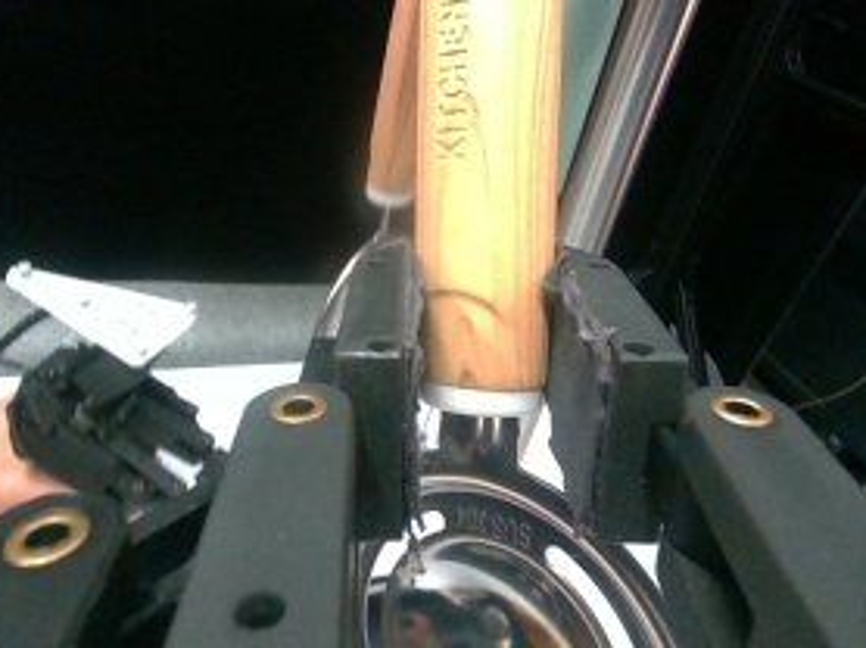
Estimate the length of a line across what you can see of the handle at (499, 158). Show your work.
Physical span ~ 2.1 cm
Edges: (415, 157), (555, 159)
Span in pixels = sqrt((555 - 415)**2 + (159 - 157)**2) = 140 px
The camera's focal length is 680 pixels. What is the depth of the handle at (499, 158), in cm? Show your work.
Distance = focal length * physical span / span in pixels = 680 * 2.1 / 140 = 10.2 cm
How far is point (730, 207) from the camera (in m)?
1.46
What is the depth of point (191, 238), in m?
1.34
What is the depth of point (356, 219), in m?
1.42
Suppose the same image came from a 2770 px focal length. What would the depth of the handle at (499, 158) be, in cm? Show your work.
Distance = focal length * physical span / span in pixels = 2770 * 2.1 / 140 = 41.5 cm
